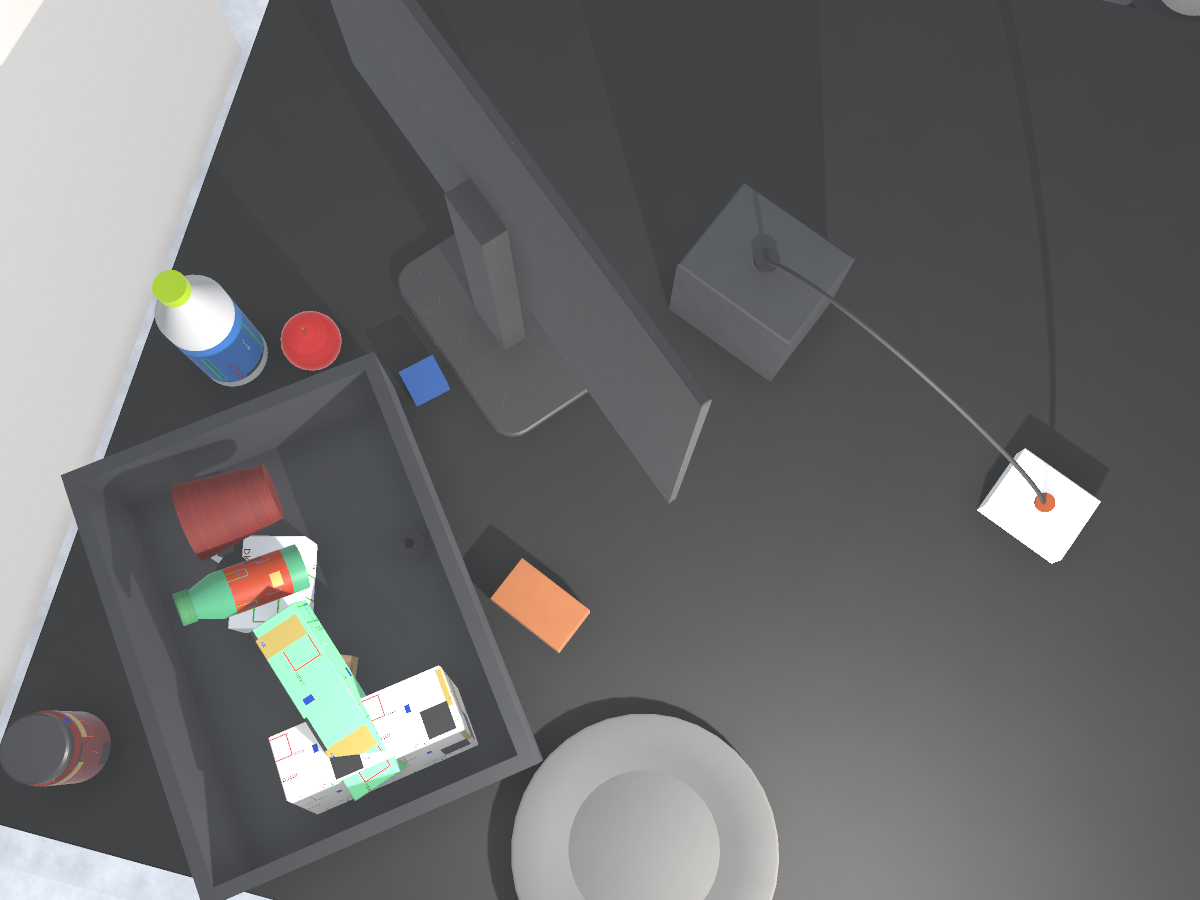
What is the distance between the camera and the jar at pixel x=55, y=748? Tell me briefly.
Depth: 1.041 m.
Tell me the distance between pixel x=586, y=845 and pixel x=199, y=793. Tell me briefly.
Just about 0.353 m.
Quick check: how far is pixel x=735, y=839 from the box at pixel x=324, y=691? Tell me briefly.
0.403 m or so.
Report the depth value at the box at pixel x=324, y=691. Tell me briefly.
Maybe 1.041 m.
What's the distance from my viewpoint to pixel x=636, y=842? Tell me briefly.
Roughly 1.113 m from the viewpoint.
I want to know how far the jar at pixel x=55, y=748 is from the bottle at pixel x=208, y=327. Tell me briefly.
About 0.393 m.
